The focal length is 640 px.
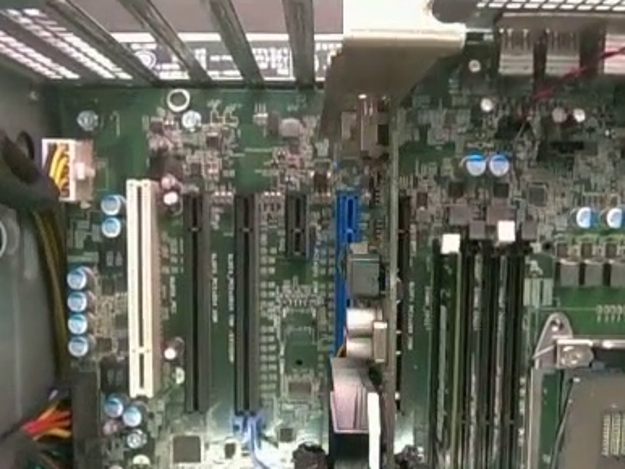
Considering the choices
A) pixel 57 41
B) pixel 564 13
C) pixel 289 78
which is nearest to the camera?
pixel 57 41

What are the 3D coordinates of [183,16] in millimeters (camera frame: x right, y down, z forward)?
(-35, -59, 178)

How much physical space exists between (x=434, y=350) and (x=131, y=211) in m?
0.134

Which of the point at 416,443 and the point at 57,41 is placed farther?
the point at 416,443

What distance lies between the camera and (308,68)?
0.236 m

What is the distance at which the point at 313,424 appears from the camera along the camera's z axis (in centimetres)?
26.3

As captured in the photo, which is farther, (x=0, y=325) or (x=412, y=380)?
(x=412, y=380)

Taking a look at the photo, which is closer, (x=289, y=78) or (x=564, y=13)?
(x=564, y=13)

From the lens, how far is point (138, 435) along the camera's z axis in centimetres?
26.2

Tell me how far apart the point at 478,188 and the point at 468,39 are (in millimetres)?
59

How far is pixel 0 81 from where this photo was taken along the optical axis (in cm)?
22.8

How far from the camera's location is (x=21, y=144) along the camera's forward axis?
248 millimetres

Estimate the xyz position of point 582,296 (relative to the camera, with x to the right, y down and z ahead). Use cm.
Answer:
(11.2, 2.6, 26.1)

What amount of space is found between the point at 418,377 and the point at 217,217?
4.18 inches

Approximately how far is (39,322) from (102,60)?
0.348 feet

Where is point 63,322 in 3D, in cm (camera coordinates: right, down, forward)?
(-10.2, 3.6, 26.1)

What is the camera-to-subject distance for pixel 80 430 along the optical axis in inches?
9.64

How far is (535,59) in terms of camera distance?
0.819 feet

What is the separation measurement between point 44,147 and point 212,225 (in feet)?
0.226

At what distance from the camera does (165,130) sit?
26.3 centimetres

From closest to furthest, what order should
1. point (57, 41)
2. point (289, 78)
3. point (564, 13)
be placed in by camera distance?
point (57, 41)
point (564, 13)
point (289, 78)

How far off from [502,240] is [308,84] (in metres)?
0.097

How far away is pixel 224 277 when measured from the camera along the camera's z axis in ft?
0.862
